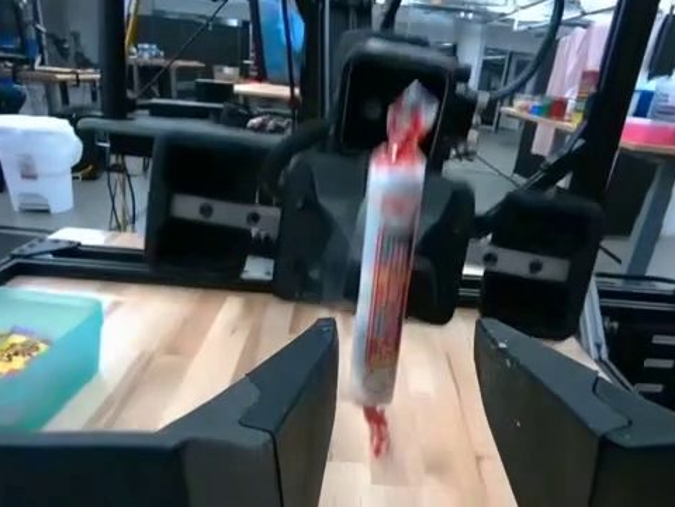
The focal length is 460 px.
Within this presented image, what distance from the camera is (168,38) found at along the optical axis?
4541mm

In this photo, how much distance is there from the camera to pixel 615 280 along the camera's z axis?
2.319 feet

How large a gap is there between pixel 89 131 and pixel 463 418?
2.943 ft

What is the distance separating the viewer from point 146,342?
49.3cm

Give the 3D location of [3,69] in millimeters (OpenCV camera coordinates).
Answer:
(-2459, -1355, 3510)

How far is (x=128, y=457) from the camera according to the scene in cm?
3.6

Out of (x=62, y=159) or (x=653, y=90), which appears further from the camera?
(x=62, y=159)

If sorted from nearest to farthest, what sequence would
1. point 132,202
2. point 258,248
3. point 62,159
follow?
point 258,248 < point 132,202 < point 62,159

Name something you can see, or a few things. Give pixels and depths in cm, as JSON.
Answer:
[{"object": "candy", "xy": [390, 268], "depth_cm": 11.2}]

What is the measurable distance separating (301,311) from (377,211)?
1.558 ft

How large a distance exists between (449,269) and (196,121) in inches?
38.78

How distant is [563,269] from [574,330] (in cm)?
2.8

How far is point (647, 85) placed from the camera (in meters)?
1.970

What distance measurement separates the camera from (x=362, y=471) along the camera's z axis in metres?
0.353

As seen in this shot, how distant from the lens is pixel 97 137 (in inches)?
38.21

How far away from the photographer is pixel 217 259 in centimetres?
21.1

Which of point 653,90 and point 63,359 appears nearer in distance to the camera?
point 63,359

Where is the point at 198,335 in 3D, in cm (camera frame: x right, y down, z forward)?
(-15.2, 9.1, 51.4)
